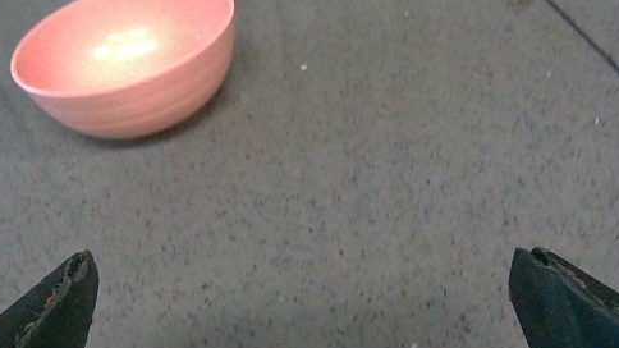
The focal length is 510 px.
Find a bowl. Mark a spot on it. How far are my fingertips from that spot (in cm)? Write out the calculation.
Where the fingertips would meet: at (286, 262), depth ≈ 10.0 cm
Bowl: at (122, 64), depth ≈ 36.0 cm
Forward = object depth - fingertip depth = 36.0 - 10.0 = 26.0 cm
Right of the fingertips ≈ -9.6 cm
Down from the fingertips ≈ -8.1 cm
Total distance = sqrt(forward^2 + right^2 + down^2) = sqrt(26.0^2 + (-9.6)^2 + (-8.1)^2) = 28.9 cm
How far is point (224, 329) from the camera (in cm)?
20.5
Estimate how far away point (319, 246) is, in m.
0.226
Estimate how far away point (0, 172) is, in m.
0.311
